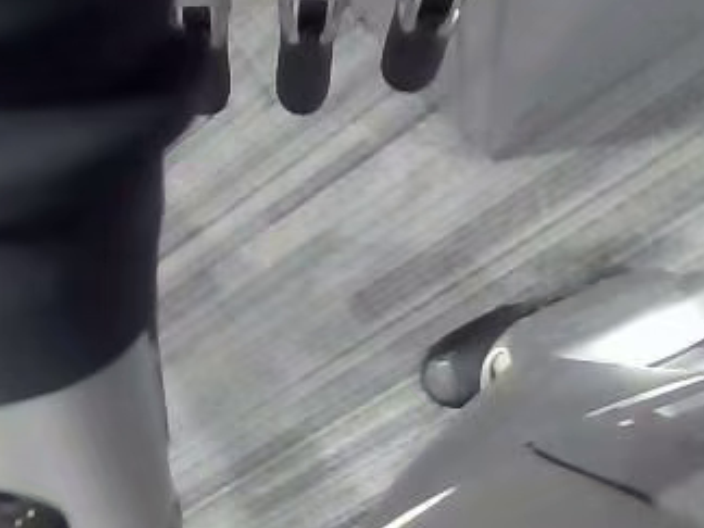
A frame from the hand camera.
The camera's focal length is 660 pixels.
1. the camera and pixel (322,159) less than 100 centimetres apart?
yes
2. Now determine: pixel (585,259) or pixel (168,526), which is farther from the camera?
Pixel (585,259), I'd say.
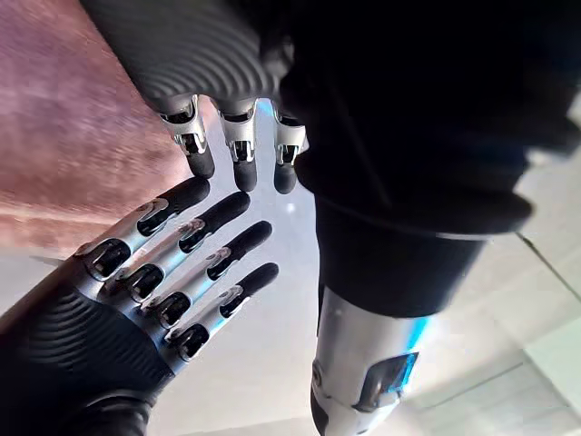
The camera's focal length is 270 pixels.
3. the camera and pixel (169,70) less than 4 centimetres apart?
no
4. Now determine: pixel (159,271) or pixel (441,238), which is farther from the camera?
Pixel (159,271), I'd say.
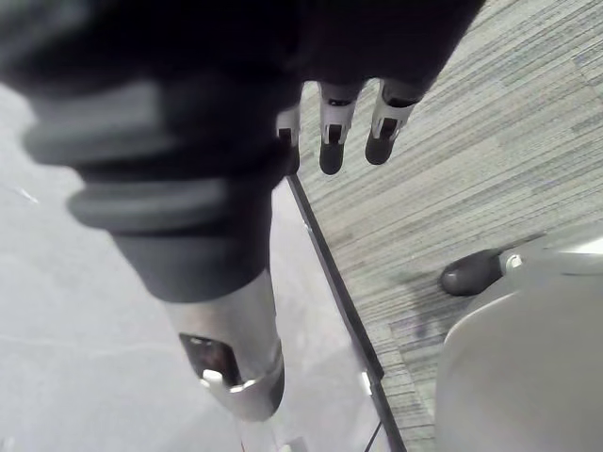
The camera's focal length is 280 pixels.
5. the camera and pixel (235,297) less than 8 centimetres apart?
yes
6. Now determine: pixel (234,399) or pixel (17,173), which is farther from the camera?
Pixel (17,173), I'd say.
